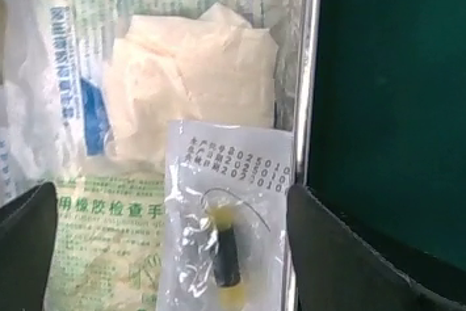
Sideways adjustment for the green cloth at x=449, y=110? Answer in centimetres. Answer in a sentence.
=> The TCP must translate sideways to align with the green cloth at x=449, y=110, by 9.5 cm right.
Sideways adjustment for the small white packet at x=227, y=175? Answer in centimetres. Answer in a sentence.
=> The TCP must translate sideways to align with the small white packet at x=227, y=175, by 1.9 cm right.
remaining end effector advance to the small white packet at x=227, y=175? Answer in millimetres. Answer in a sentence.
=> Depth-wise, along the approach, the small white packet at x=227, y=175 lies in front of the fingers by 24 mm.
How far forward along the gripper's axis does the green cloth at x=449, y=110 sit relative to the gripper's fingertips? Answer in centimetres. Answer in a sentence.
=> The forward distance from the fingertips along the approach axis to the green cloth at x=449, y=110 is 3.7 cm.
